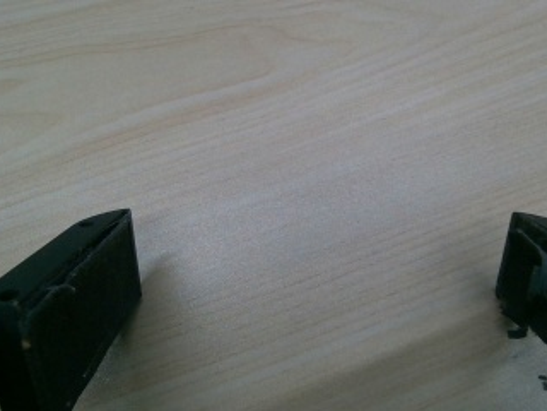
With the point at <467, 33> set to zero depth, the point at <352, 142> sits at -20 millimeters.
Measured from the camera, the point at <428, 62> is 135 millimeters away.
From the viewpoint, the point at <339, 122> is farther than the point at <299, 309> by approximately 26 millimeters.
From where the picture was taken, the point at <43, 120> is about 129 millimeters away.
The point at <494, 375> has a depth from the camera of 90 millimeters.
